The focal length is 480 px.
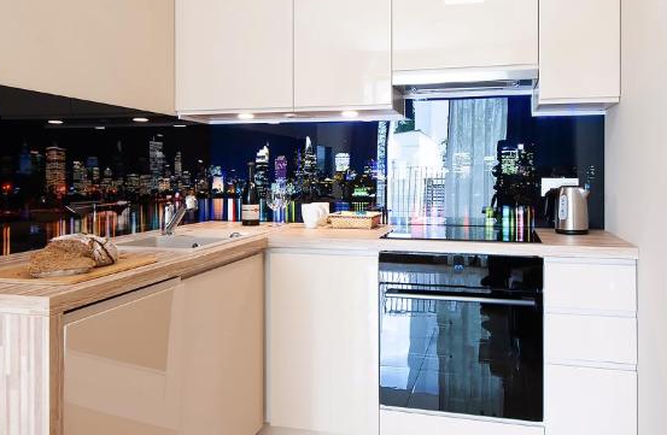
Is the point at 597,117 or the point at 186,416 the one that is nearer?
the point at 186,416

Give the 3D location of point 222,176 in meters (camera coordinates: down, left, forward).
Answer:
(-0.24, 0.60, 2.86)

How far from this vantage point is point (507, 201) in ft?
7.89

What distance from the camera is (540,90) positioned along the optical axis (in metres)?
1.95

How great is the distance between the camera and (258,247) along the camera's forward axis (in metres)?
2.15

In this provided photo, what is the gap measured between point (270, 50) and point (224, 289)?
1218 millimetres

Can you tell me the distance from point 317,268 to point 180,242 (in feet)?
2.26

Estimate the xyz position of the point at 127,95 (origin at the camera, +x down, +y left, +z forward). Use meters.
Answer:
(-0.55, 0.89, 2.29)

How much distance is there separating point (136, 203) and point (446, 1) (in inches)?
68.3

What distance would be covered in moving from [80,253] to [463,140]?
1796 mm

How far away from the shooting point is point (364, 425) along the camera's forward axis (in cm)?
208

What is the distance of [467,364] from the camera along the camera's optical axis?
1929 millimetres

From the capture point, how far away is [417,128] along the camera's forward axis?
2.55m

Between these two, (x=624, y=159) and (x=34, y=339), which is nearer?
(x=34, y=339)

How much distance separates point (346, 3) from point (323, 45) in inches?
8.9

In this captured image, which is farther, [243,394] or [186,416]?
[243,394]

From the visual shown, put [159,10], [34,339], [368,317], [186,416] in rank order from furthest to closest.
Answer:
[159,10], [368,317], [186,416], [34,339]

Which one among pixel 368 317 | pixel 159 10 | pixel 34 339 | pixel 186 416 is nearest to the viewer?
pixel 34 339

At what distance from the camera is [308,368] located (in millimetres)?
2173

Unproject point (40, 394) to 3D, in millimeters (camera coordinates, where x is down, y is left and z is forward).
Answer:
(398, 644, 1218)

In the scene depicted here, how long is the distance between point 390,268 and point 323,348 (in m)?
0.48

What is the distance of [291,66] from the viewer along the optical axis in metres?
2.39

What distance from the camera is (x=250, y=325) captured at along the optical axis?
6.95 feet
